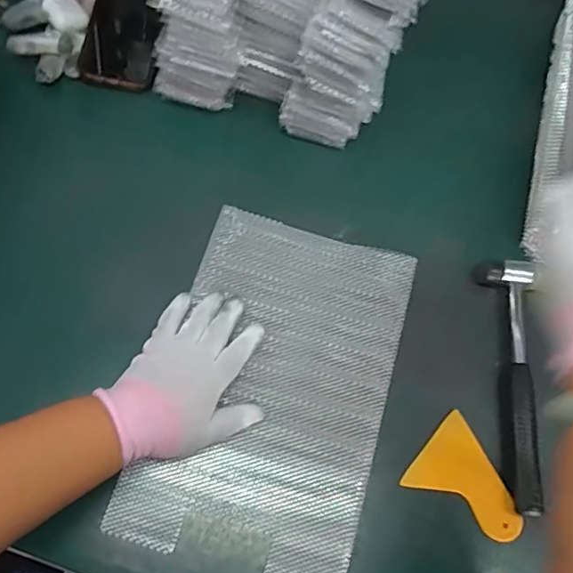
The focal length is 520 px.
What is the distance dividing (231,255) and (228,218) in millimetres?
40

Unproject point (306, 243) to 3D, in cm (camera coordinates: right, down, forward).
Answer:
(1.8, -3.9, 53.5)

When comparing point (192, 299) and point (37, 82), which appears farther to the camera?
point (37, 82)

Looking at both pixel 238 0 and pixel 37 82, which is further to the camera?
pixel 37 82

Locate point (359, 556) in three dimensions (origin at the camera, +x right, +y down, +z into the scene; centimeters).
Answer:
(6.2, 23.0, 42.4)

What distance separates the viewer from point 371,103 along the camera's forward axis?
0.55 m

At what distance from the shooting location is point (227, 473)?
424 mm

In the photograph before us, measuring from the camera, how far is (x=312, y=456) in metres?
0.44

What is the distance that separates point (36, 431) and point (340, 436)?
0.832ft

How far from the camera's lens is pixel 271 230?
534mm

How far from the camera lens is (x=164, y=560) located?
38.3 cm

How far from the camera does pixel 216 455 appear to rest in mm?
427

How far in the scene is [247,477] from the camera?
0.42 metres

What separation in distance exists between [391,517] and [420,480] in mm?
41

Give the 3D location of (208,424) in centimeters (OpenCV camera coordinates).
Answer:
(-6.4, 11.5, 41.4)

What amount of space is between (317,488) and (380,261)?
0.23 m

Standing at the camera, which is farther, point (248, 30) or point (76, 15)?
point (76, 15)

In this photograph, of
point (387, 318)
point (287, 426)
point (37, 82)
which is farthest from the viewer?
point (37, 82)

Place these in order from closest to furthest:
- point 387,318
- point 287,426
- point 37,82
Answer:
point 287,426
point 387,318
point 37,82

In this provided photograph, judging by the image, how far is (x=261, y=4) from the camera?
1.625ft

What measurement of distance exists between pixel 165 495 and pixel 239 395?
4.24 inches

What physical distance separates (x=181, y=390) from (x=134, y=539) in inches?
5.06

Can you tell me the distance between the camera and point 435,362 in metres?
0.52
